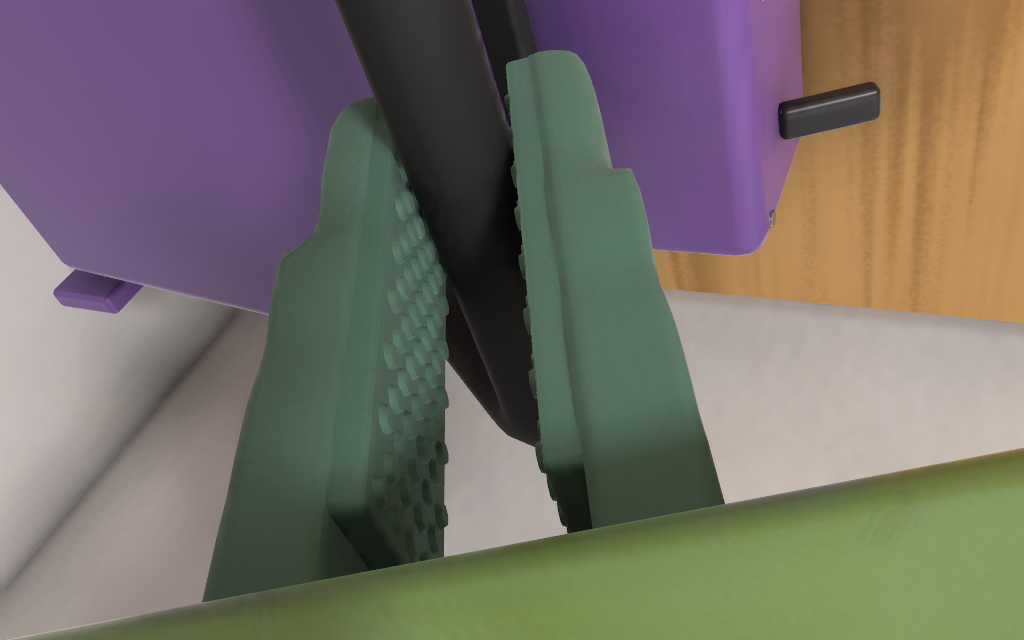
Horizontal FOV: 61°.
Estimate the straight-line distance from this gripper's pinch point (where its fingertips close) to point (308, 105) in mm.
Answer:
47

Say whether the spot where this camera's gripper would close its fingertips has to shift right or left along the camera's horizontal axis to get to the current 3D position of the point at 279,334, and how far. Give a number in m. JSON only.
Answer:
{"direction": "left", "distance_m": 0.018}

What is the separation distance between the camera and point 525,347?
125mm

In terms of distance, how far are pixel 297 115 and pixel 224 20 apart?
22 mm

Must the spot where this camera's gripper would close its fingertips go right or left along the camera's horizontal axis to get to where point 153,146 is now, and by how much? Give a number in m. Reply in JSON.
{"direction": "left", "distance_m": 0.082}

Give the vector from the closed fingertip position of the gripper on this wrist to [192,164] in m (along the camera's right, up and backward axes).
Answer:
(-0.071, 0.000, -0.070)

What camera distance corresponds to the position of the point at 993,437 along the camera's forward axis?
0.335 meters

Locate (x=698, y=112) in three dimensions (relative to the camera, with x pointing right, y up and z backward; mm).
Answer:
(45, 50, -210)

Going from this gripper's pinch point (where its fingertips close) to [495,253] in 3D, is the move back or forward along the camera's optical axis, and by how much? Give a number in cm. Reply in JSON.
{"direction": "back", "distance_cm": 2.8}

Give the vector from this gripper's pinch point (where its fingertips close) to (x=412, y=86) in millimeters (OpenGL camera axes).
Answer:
(-5, -12, 45)

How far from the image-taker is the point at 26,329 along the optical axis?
0.406 m

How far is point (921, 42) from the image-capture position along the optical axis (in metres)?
0.247

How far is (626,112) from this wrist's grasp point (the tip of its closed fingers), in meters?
0.086

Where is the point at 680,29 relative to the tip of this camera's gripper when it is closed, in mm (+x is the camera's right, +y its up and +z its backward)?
(44, 28, -55)

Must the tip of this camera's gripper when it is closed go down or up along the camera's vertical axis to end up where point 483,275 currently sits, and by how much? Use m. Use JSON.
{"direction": "down", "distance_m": 0.032}

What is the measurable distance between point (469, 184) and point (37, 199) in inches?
8.63

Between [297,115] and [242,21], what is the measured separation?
0.068ft

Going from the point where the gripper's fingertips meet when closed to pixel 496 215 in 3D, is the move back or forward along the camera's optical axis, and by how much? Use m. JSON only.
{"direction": "back", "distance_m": 0.031}

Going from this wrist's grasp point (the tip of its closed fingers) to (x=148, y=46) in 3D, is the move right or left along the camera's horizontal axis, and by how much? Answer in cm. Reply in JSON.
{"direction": "left", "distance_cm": 7.1}

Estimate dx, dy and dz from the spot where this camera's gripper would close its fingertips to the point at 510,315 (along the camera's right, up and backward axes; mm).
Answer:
(6, -37, 20)
